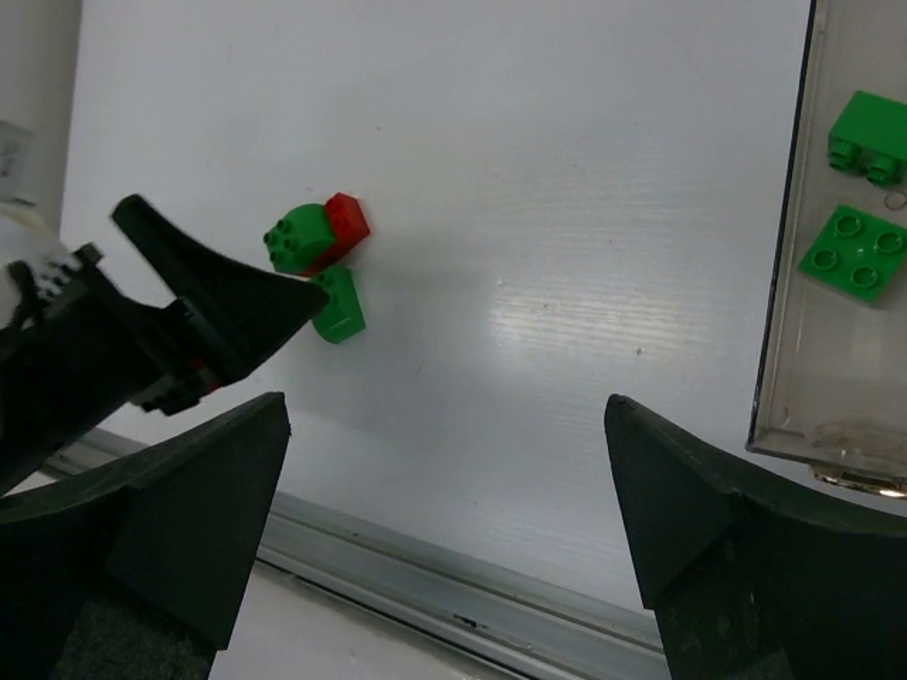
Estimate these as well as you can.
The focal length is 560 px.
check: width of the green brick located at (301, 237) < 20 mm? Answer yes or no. No.
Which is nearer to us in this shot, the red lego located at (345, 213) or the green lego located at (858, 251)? The green lego.
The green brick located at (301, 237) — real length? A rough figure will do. 50 mm.
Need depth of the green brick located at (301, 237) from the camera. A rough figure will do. 383 mm.
